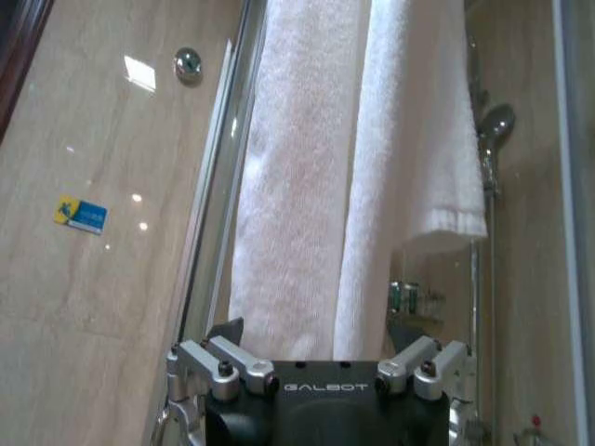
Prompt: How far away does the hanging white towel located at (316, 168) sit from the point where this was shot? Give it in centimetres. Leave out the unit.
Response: 28.0

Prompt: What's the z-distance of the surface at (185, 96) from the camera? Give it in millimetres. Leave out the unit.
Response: 1033

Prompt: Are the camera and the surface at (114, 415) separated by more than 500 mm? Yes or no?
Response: Yes

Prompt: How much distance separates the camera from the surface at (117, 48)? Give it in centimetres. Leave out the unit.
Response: 97.5

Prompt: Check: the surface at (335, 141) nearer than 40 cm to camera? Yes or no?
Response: Yes

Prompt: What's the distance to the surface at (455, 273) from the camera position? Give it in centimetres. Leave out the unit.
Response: 102.6

